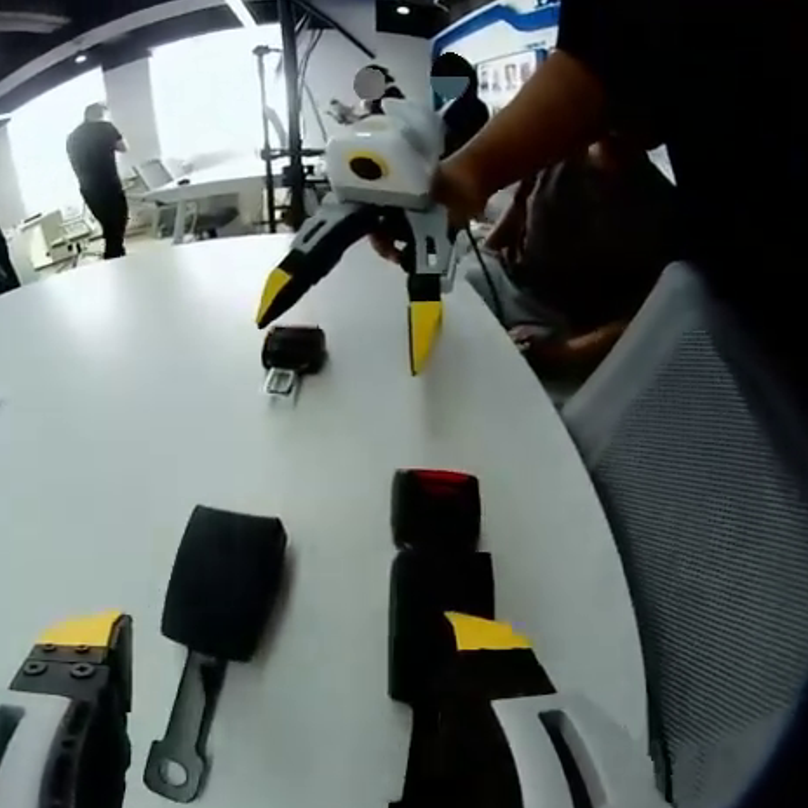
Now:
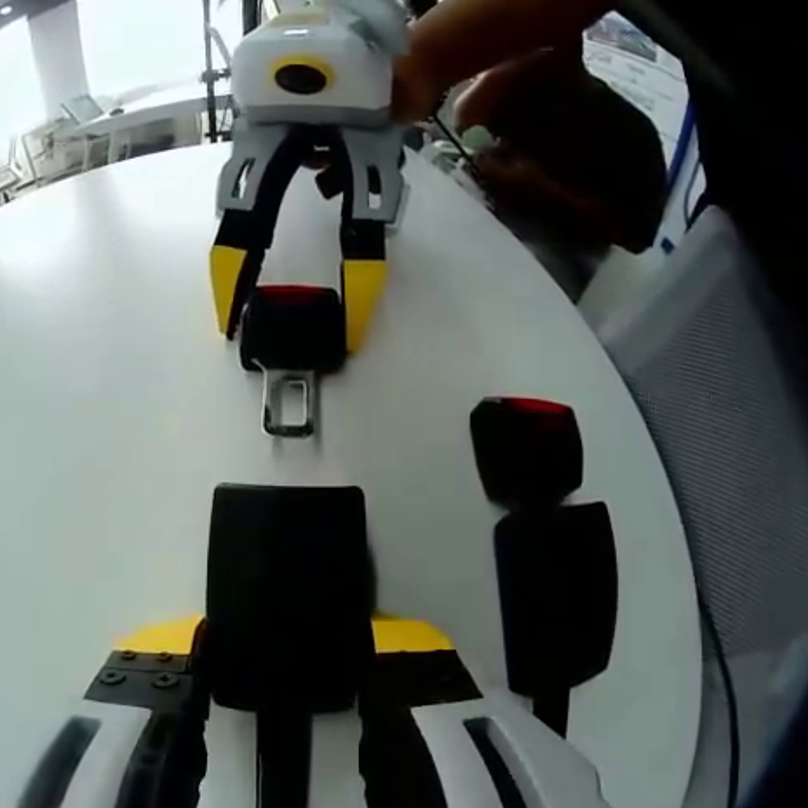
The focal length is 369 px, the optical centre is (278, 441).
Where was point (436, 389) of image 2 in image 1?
[378, 462]
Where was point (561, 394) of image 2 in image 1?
[501, 468]
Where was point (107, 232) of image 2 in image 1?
[159, 316]
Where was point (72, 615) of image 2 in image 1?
[89, 583]
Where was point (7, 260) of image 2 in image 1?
[78, 324]
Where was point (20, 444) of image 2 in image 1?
[75, 470]
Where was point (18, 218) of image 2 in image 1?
[88, 285]
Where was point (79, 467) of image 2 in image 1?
[115, 491]
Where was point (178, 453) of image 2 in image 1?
[182, 490]
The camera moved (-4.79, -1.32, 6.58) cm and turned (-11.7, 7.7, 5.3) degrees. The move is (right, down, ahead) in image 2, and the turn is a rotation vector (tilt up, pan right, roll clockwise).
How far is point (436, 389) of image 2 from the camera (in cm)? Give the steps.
In image 1: (378, 462)
Lens distortion: too large to triangulate
Estimated depth ≈ 17.3 cm
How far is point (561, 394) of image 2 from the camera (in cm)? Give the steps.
In image 1: (501, 468)
Lens distortion: too large to triangulate
Estimated depth ≈ 17.2 cm
